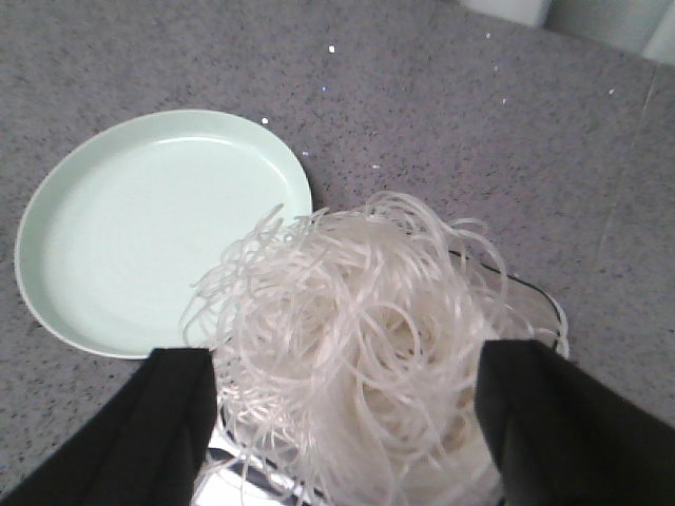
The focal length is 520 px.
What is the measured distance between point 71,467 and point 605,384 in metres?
0.297

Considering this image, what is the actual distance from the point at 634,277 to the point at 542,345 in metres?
0.272

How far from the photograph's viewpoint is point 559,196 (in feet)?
1.180

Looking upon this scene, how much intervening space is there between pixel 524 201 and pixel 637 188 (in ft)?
0.262

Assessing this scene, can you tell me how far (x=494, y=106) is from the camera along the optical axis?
1.315ft

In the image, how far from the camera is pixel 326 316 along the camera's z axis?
21.8 cm

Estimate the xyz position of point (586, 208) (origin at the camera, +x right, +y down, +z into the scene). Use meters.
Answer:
(0.171, -0.022, 0.354)

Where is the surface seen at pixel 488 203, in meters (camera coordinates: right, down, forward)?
(0.106, -0.025, 0.356)

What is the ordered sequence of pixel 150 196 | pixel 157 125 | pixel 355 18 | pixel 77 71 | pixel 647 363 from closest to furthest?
pixel 647 363 < pixel 150 196 < pixel 157 125 < pixel 77 71 < pixel 355 18

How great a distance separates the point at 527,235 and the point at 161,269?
0.778 ft

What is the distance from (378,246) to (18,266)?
23.0 cm

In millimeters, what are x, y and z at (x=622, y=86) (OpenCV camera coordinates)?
(226, -121, 411)

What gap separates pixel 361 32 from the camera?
44.2 cm

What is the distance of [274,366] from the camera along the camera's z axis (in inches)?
8.89

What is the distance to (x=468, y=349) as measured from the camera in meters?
0.209

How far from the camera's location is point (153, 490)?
70 millimetres

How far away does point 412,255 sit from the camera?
0.215 metres

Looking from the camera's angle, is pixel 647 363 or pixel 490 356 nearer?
pixel 490 356

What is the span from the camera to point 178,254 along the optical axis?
0.331 metres

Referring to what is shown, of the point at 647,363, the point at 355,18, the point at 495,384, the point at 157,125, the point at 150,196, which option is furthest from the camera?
the point at 355,18

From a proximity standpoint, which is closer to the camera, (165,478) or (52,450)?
(165,478)

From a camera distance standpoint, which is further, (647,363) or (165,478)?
(647,363)

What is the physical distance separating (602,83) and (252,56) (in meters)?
0.279
